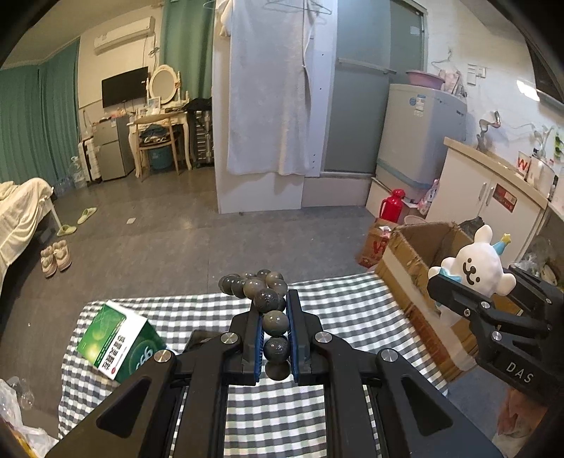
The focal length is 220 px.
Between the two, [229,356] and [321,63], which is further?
[321,63]

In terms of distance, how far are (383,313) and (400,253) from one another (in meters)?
0.103

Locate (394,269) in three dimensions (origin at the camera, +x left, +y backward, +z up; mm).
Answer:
(-209, -331, -47)

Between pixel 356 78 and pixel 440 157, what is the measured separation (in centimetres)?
76.2

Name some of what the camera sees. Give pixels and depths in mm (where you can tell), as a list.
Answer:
- toy [473,265]
- checked tablecloth [267,415]: 195 mm
- red flask [391,206]: 1190 mm

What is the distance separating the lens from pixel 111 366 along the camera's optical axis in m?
0.153

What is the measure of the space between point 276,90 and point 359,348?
1.285 meters

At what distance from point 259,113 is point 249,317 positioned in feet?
4.181

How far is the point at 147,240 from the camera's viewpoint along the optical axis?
4.083ft

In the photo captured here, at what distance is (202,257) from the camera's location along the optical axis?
3.770 ft

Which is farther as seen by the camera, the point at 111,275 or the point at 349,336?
the point at 111,275

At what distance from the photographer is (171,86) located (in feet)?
6.247

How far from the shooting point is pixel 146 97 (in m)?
1.909

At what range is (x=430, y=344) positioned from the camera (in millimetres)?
242

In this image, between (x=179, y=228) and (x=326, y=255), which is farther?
(x=179, y=228)

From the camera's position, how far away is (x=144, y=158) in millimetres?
2233

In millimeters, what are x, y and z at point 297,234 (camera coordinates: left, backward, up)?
(-147, -1348, 43)

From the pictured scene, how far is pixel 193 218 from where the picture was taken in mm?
1449
